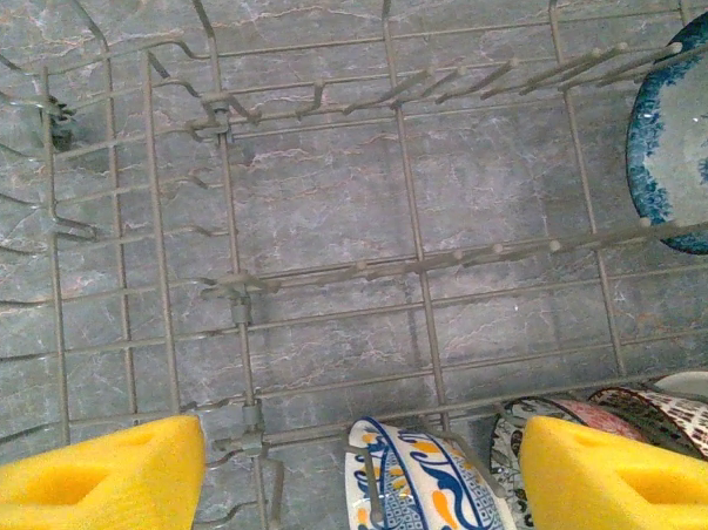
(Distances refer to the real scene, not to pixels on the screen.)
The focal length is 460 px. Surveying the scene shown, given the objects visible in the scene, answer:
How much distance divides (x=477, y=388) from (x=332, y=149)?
0.188 meters

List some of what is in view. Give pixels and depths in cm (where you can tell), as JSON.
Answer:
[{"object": "blue-and-orange bowl", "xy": [423, 493], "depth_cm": 17.6}, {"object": "dark patterned bowl", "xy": [675, 408], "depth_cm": 19.3}, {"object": "grey wire dish rack", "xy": [418, 240]}, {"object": "blue-and-white bowl", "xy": [687, 141], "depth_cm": 26.3}]

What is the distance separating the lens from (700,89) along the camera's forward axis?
9.80 inches

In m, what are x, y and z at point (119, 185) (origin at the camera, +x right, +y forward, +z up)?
(-0.158, 0.311, 0.053)

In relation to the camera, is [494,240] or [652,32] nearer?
[494,240]

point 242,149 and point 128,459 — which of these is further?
point 242,149

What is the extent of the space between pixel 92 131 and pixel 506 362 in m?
0.321

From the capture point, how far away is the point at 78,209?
0.309 meters

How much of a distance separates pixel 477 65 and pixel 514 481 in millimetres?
281

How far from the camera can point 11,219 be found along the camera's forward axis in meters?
0.307

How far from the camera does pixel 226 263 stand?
1.002ft

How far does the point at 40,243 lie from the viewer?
306 mm

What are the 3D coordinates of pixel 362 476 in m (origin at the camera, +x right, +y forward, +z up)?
(0.005, 0.260, -0.121)

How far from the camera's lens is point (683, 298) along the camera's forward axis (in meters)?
0.308

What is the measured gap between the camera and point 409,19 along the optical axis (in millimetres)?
334

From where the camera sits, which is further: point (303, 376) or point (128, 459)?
point (303, 376)

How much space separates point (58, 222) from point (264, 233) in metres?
0.131

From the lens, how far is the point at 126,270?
0.304 metres
